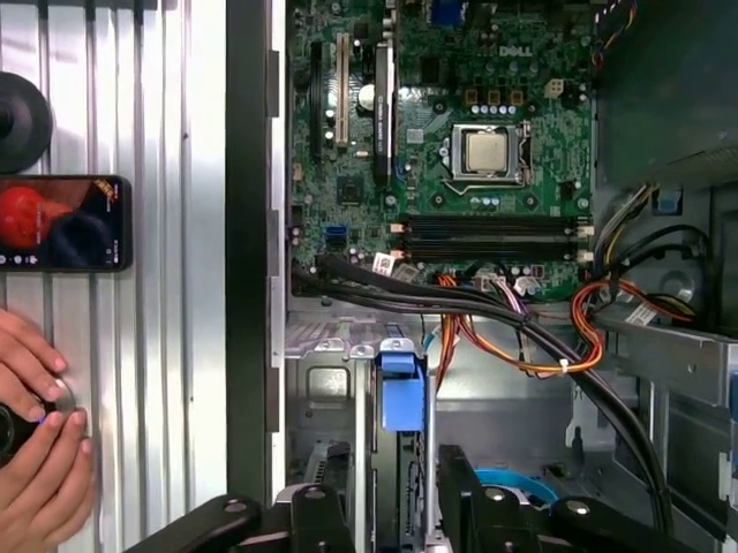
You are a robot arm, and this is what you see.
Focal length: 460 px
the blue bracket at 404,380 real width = 2 centimeters
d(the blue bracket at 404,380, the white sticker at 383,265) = 9 centimeters
